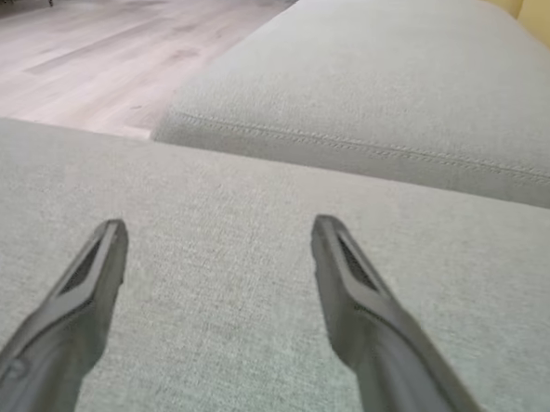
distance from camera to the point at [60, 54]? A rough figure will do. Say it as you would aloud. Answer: one hundred eighty-two centimetres
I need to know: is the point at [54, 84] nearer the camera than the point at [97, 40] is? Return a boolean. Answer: true
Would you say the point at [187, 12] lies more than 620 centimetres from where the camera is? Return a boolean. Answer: false
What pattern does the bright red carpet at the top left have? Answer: There's no red carpet; it's a pale wood-look floor.
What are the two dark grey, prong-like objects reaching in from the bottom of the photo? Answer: They are the fingers of the gripper.
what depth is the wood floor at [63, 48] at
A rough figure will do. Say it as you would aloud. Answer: one hundred ninety centimetres
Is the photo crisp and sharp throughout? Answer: No, the photo looks rather soft and blurry.
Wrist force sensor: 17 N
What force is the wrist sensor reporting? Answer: 17 N
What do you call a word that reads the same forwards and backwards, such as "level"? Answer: Such a word is called a palindrome.
